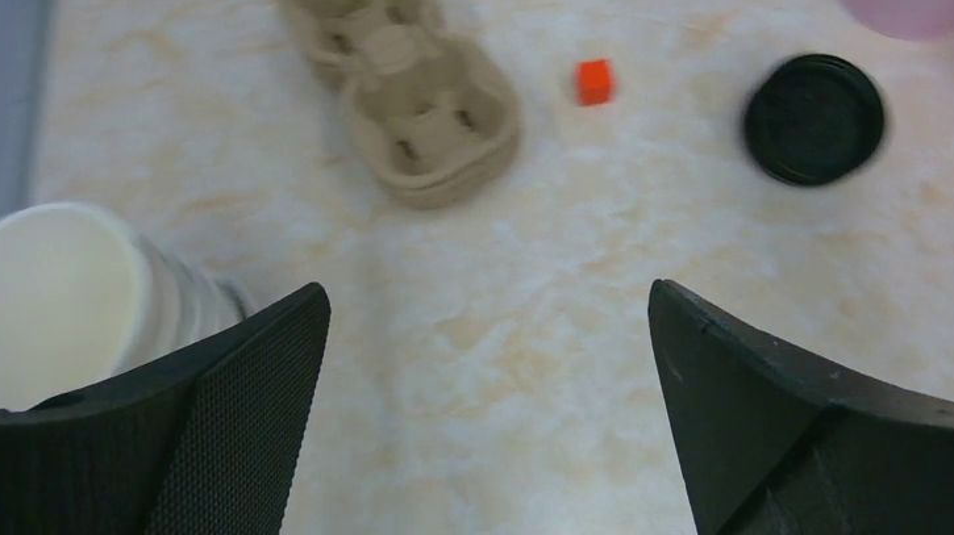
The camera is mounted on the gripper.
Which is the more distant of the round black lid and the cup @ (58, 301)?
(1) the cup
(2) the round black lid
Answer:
(2)
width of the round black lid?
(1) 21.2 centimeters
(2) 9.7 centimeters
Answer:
(2)
